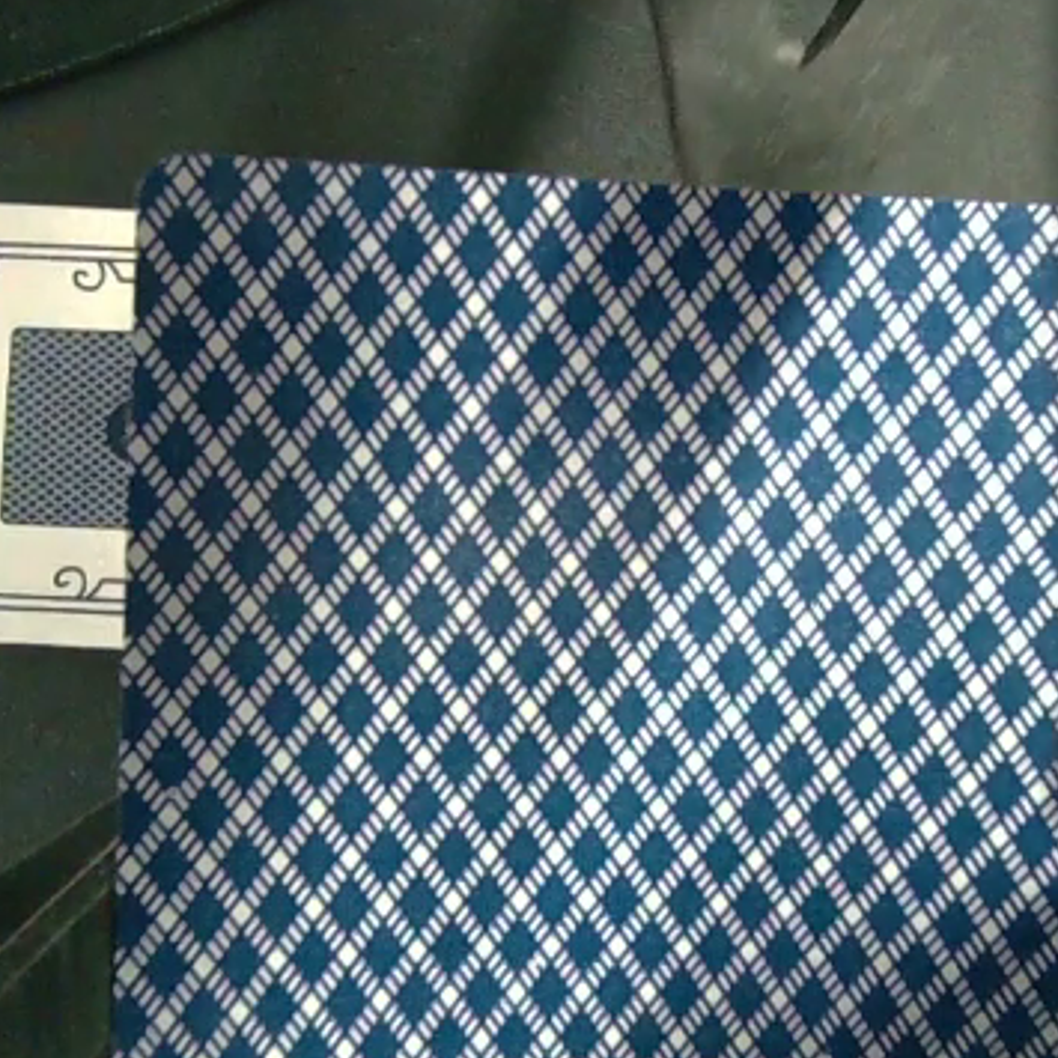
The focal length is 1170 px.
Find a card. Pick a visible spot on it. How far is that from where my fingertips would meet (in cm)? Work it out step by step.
Where the fingertips would meet: at (621, 818), depth: about 9.6 cm
Card: at (19, 526), depth: about 16.8 cm
Forward = object depth - fingertip depth = 16.8 - 9.6 = 7.2 cm
Right of the fingertips: about -8.7 cm
Down from the fingertips: about -1.7 cm
Distance = sqrt(forward^2 + right^2 + down^2) = sqrt(7.2^2 + (-8.7)^2 + (-1.7)^2) = 11.4 cm
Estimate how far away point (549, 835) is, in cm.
7.5
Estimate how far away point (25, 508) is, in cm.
16.8
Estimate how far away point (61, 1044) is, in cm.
6.7
